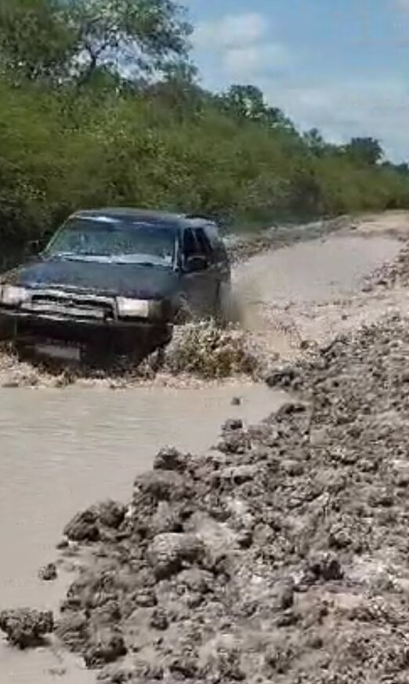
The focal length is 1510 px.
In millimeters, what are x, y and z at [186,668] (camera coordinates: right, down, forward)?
(-70, 1251, 5758)

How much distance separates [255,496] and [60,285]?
5.63 metres

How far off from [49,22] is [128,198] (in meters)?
14.0

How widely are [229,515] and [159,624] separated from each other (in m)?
2.04

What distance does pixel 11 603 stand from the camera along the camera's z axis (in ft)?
23.6

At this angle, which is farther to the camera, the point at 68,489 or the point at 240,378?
the point at 240,378

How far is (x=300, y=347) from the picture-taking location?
19.5 m

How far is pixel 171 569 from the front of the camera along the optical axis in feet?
23.7

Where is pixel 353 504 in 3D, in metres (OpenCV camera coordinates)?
(0.83, 0.91, 8.41)

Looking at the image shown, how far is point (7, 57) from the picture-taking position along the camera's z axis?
5172 cm

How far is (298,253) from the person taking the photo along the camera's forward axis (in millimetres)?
47995

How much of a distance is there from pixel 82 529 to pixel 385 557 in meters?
1.88

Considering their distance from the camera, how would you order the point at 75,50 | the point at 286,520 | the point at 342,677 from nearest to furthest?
the point at 342,677 < the point at 286,520 < the point at 75,50

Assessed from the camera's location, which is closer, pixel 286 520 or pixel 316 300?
pixel 286 520

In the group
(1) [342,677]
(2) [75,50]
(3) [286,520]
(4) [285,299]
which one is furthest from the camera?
(2) [75,50]

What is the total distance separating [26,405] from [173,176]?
40.0 metres

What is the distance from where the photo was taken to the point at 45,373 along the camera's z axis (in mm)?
14342

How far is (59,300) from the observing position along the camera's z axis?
46.3 ft

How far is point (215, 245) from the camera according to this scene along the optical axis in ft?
56.2

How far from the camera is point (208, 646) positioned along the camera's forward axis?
606cm

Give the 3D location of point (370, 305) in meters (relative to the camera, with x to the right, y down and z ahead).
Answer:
(3.17, -0.69, 28.95)

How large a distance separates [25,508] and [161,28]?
179 ft

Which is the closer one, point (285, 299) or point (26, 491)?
point (26, 491)
